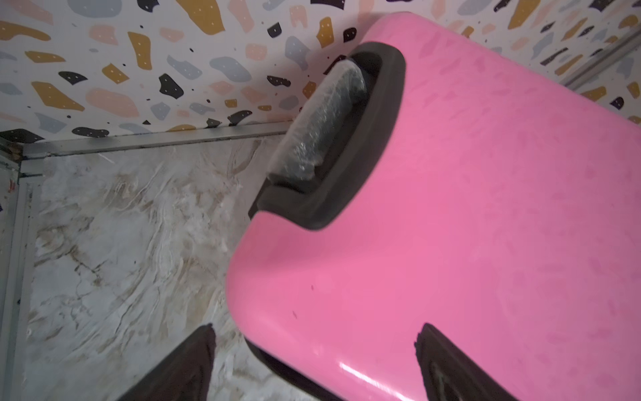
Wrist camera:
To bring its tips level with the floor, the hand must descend 28.2cm.
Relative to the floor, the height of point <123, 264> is 0.0cm.
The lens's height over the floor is 38.7cm.
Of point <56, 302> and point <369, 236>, point <369, 236> is higher.
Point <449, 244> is 23.1cm above the floor.
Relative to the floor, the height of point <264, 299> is 21.8cm.
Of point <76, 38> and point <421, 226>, point <421, 226> is higher.
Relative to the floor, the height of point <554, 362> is 22.4cm.
